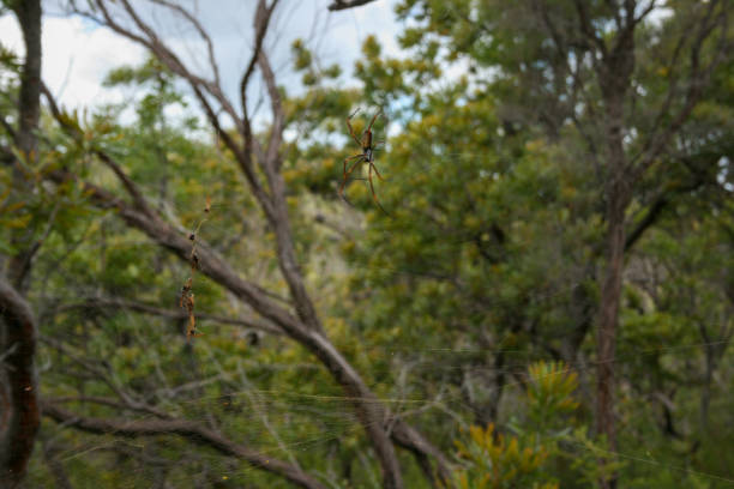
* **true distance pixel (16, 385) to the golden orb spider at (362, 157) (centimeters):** 62.4
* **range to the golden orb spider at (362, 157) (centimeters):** 68.4
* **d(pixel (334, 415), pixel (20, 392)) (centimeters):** 55.7
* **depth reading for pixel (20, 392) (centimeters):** 95.8
